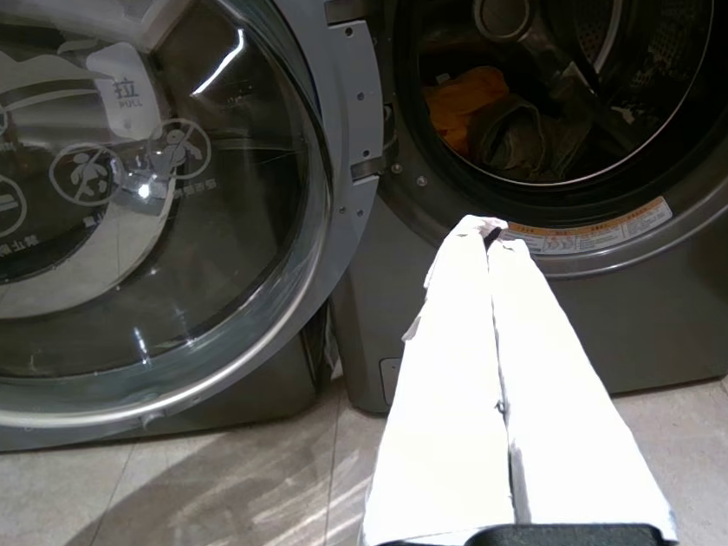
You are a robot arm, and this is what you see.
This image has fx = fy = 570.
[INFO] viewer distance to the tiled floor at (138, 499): 35.3 in
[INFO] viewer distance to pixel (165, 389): 21.7 in
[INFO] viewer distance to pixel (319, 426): 37.7 in
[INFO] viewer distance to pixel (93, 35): 18.1 in
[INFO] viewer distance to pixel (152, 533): 33.4 in
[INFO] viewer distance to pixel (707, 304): 31.4 in
